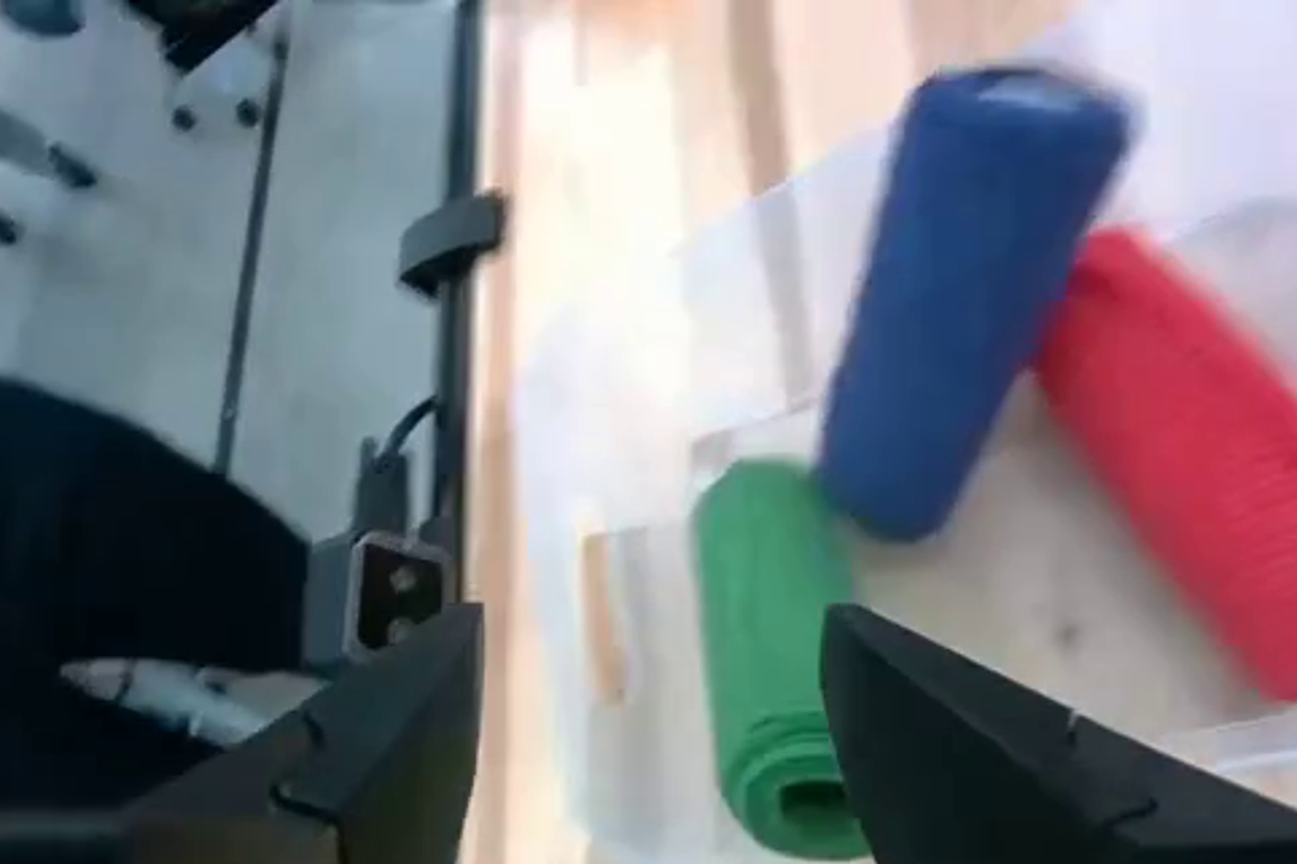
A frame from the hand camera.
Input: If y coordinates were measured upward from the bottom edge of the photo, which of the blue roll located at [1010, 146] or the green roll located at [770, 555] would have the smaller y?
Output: The green roll.
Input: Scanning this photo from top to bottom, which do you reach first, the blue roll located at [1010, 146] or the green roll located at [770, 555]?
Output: The blue roll.
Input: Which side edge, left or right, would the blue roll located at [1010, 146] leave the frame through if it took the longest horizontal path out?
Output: Left.
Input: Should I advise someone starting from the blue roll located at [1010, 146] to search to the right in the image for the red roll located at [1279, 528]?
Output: Yes.
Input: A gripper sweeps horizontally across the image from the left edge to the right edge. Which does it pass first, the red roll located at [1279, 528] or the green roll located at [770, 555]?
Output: The green roll.
